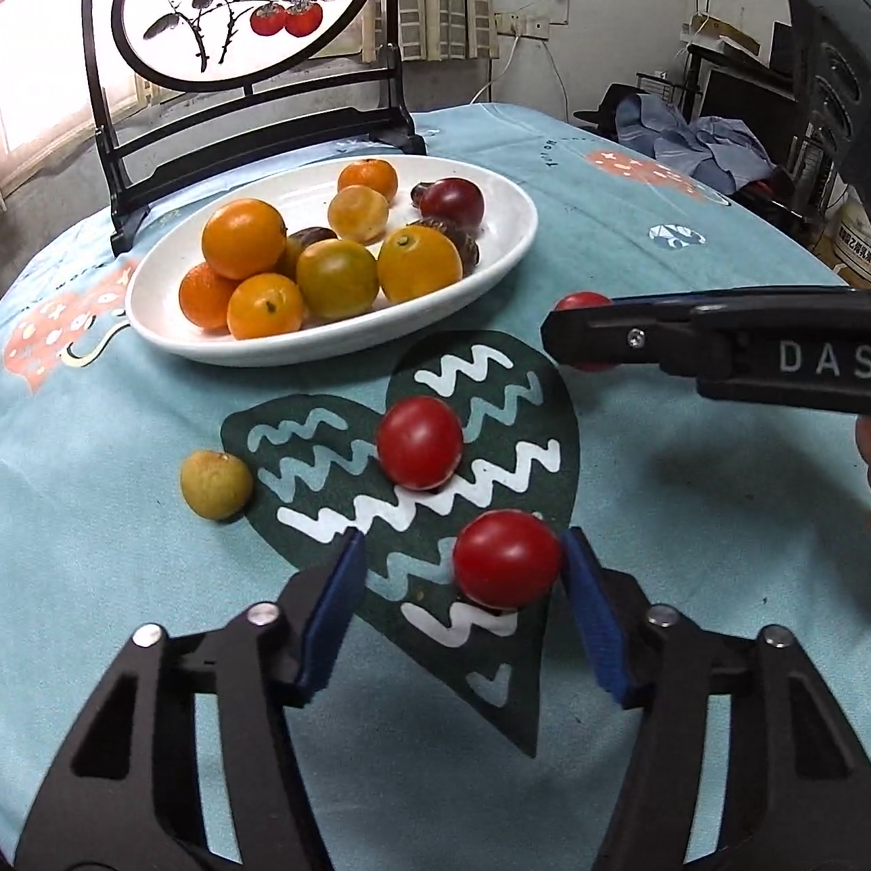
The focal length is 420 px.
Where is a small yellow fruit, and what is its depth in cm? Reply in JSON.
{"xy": [215, 482], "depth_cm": 12.4}
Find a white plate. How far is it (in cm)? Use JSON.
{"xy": [301, 195], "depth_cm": 28.7}
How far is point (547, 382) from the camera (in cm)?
17.8
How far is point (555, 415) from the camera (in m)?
0.168
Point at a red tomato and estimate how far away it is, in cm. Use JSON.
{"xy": [504, 555], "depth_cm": 10.6}
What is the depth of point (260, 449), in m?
0.145
